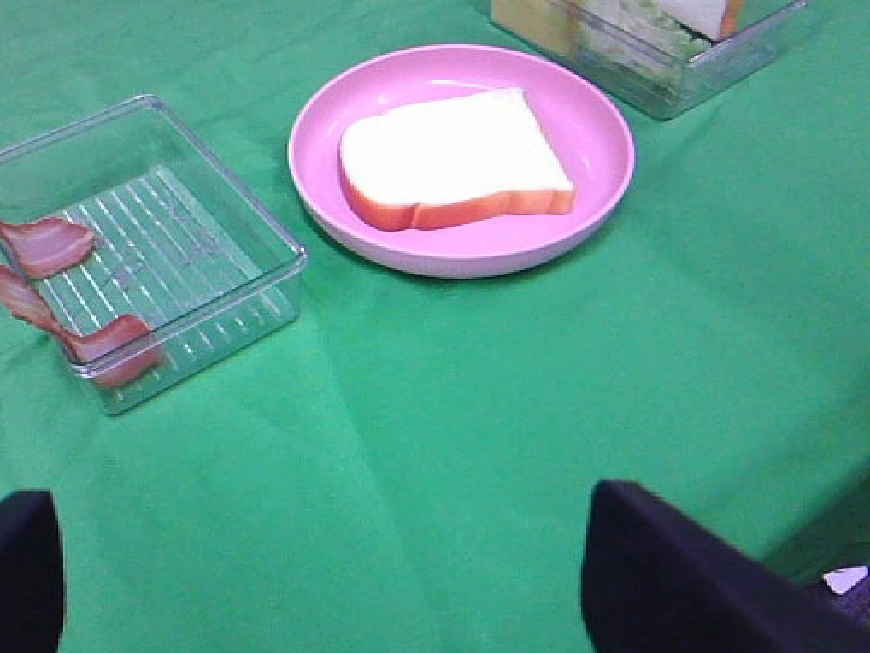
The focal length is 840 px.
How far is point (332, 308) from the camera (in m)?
0.482
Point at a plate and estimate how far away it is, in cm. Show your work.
Position in the image: (587, 130)
Opposite edges: (289, 161), (633, 161)
Span in pixels = 633 - 289 = 344 px
Actual span ≈ 20.6 cm
Distance = focal length * actual span / span in pixels = 840 * 20.6 / 344 = 50.3 cm
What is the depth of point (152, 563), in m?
0.387
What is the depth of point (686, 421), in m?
0.420
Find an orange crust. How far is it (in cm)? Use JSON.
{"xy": [522, 202], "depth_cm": 50.8}
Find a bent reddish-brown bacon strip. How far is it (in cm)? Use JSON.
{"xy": [47, 245], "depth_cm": 52.5}
